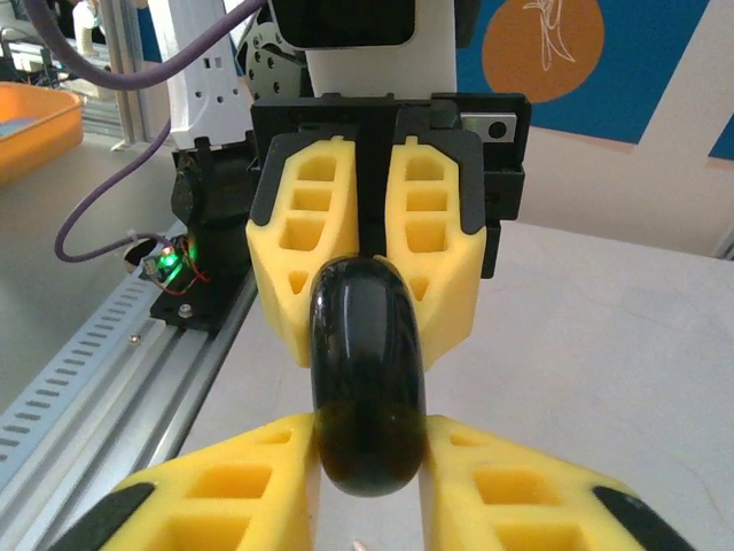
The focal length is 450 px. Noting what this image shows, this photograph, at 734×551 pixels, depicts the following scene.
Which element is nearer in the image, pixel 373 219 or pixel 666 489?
pixel 373 219

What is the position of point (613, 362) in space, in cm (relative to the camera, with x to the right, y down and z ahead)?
(26.1, 9.2, 46.6)

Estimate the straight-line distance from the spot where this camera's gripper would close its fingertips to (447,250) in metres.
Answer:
0.047

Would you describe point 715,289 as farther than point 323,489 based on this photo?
Yes

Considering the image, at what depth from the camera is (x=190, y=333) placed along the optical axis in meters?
0.420

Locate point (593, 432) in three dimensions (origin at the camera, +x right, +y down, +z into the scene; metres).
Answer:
(0.201, 0.138, 0.389)

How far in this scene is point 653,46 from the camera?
602mm

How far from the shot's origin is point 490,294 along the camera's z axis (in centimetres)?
53.3

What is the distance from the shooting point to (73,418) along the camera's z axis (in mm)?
333

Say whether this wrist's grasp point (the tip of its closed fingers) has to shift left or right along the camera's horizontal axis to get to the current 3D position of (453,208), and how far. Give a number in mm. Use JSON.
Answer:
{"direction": "right", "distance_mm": 22}

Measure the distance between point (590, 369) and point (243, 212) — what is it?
0.378 metres

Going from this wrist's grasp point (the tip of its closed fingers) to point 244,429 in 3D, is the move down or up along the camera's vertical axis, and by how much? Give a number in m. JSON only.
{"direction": "down", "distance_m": 0.086}

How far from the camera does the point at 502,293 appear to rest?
539mm

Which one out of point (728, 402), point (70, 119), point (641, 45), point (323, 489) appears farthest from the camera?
point (70, 119)

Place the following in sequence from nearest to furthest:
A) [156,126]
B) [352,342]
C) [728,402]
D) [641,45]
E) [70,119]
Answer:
[352,342], [728,402], [641,45], [70,119], [156,126]

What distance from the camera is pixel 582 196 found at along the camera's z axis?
2.418 ft

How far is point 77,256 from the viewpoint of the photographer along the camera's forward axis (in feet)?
1.460

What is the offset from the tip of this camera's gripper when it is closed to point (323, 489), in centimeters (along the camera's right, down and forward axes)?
(-2.9, 11.9, 22.3)

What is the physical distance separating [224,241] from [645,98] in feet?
2.027

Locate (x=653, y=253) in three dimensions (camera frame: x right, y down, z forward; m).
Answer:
(0.441, -0.031, 0.678)

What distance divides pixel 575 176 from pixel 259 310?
55.1 centimetres

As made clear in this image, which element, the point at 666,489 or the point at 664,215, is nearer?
the point at 666,489

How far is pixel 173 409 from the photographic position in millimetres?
352

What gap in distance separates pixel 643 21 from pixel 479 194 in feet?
2.160

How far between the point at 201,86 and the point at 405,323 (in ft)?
1.196

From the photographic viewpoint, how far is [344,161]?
128 millimetres

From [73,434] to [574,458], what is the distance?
386mm
